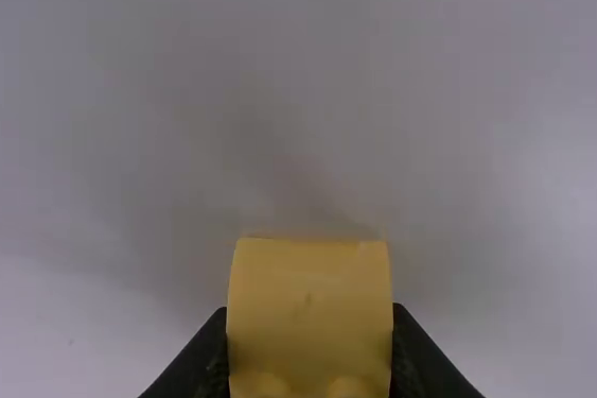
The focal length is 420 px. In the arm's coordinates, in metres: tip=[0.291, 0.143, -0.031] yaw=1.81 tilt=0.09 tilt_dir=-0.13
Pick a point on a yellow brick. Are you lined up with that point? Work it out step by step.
Yellow brick: pixel (310, 289)
Where the gripper would land: (311, 329)
Offset right in the picture ≈ -0.001 m
Offset up in the picture ≈ 0.019 m
Picture right, in the arm's axes = (cos(yaw), sin(yaw)) = (cos(1.81), sin(1.81)) = (-0.237, 0.972)
Picture up, in the arm's axes = (-sin(yaw), cos(yaw)) = (-0.972, -0.237)
Move = offset right × picture right + offset up × picture up = -0.001 × (-0.237, 0.972) + 0.019 × (-0.972, -0.237) = (-0.018, -0.005) m
Target = tip + move = (0.291, 0.143) + (-0.018, -0.005) = (0.273, 0.138) m
Length of the move = √((-0.018)² + (-0.005)²) = 0.019 m
Lined up (within 0.02 m)? 0.019 < 0.02, so yes
